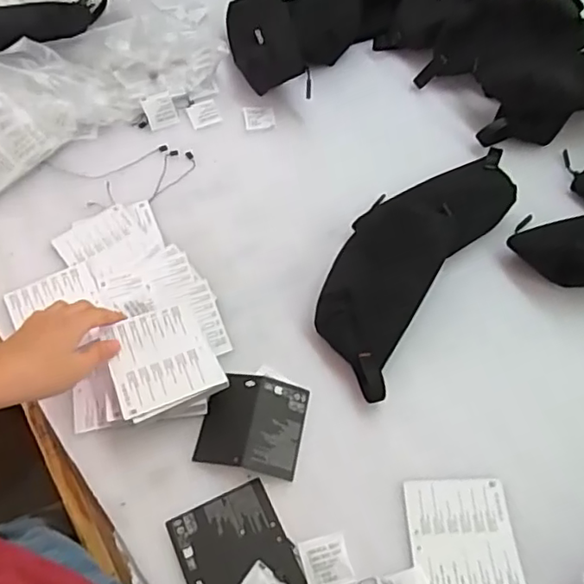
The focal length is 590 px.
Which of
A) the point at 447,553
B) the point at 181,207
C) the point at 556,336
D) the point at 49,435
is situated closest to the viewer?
the point at 447,553

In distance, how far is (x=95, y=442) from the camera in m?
0.54

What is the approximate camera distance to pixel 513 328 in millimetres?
636

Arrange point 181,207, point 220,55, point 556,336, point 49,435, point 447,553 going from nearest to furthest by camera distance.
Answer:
point 447,553 → point 49,435 → point 556,336 → point 181,207 → point 220,55

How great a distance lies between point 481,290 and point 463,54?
0.35 metres

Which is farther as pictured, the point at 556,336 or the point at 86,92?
the point at 86,92

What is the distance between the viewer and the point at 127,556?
0.50 m

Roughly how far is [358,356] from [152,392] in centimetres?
19.9

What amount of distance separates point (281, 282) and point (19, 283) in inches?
11.05

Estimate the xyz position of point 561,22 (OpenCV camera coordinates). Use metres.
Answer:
(0.356, -0.357, 0.776)

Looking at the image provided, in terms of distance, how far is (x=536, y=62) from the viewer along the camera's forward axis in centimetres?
77.4

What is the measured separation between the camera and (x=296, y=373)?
22.79 inches

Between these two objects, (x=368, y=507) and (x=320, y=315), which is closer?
(x=368, y=507)

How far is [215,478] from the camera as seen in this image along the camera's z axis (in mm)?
526

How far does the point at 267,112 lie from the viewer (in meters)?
0.77

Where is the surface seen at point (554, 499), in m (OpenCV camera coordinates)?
(0.239, 0.189, 0.534)

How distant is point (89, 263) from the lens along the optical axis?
2.114ft

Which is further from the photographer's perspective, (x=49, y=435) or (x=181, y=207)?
(x=181, y=207)

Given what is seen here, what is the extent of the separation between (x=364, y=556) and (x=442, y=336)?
23.3 centimetres

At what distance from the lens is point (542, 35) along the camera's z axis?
0.77 meters

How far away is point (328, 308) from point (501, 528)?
25.0cm

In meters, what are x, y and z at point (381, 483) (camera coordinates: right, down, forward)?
(0.081, 0.173, 0.530)

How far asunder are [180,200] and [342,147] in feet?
0.69
